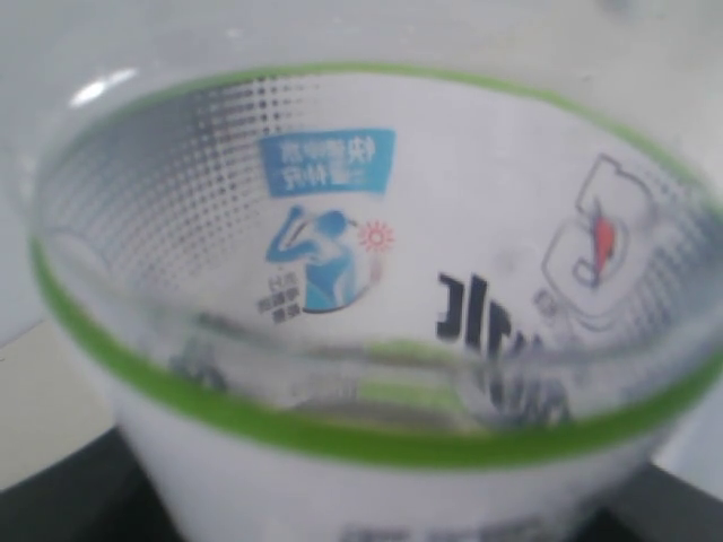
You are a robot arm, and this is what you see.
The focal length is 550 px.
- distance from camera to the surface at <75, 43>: 29.9 cm
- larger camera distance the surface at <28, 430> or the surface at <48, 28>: the surface at <48, 28>
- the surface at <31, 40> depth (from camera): 28.1 cm
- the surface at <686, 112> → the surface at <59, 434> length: 40.9 cm
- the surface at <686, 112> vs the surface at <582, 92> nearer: the surface at <686, 112>
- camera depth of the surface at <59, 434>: 23.8 cm
